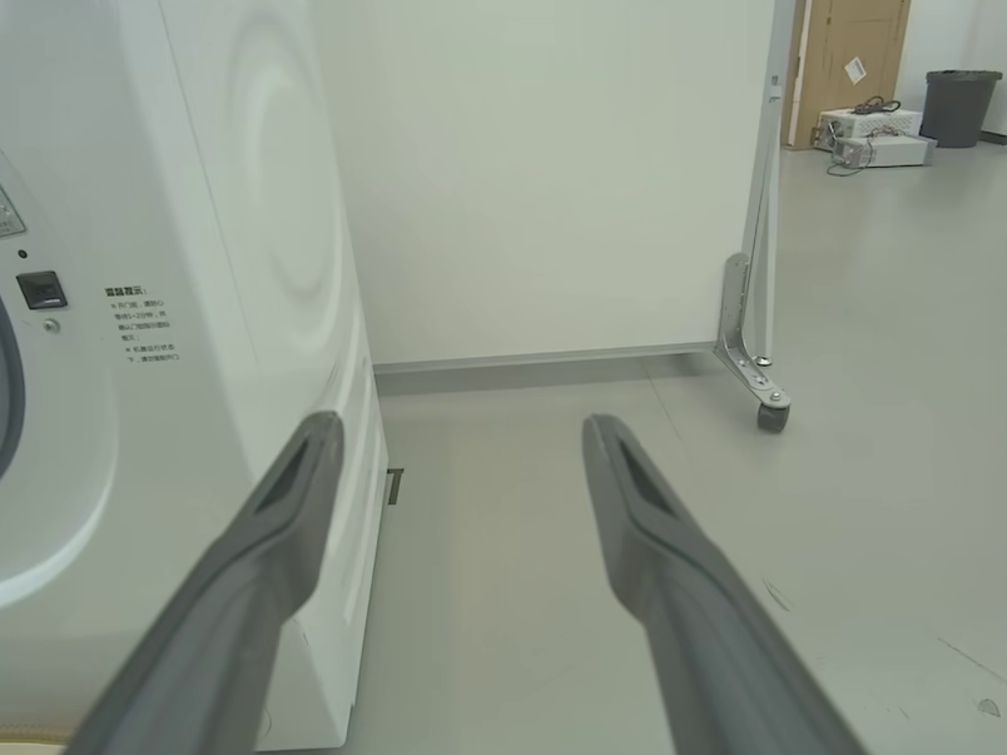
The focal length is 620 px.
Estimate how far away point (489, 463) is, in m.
0.885
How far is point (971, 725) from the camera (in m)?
0.503
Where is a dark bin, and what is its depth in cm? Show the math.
Position in the image: (960, 85)
Opposite edges: (925, 104), (986, 111)
Apparent size = sqrt((986 - 925)^2 + (111 - 104)^2) = 61 px
True size ≈ 22.7 cm
Depth = focal length * true size / apparent size = 620 * 22.7 / 61 = 230.7 cm
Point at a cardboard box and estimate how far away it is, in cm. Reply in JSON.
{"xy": [848, 33], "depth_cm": 237.4}
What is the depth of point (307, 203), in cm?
52.4
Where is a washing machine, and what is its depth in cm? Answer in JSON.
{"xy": [3, 336], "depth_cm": 33.9}
